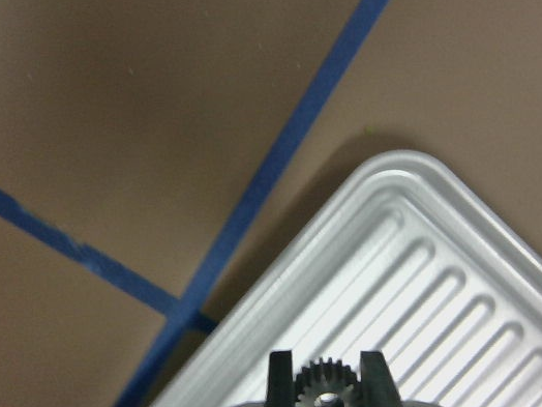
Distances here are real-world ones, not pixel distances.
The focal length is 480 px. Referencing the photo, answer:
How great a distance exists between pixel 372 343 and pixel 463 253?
58mm

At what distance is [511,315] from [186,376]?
0.497 feet

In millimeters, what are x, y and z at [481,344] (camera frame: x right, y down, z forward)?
(99, 66, 222)

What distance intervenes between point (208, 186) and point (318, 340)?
85 millimetres

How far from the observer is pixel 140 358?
0.217 meters

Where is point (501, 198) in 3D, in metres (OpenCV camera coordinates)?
(0.104, -0.002, 0.214)

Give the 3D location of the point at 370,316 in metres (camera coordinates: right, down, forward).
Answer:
(0.046, 0.052, 0.218)

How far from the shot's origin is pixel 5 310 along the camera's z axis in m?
0.212

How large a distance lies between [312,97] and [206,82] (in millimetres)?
45

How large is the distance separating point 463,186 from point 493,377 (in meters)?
0.097

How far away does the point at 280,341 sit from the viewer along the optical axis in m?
0.218

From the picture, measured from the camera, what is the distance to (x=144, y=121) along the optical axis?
204 mm

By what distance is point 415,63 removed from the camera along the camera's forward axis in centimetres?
20.4

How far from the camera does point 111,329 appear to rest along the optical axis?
0.215 meters

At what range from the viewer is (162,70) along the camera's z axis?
201mm

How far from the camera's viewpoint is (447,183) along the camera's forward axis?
200 millimetres

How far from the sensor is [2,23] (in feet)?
0.644

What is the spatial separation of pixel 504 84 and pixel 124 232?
0.177m
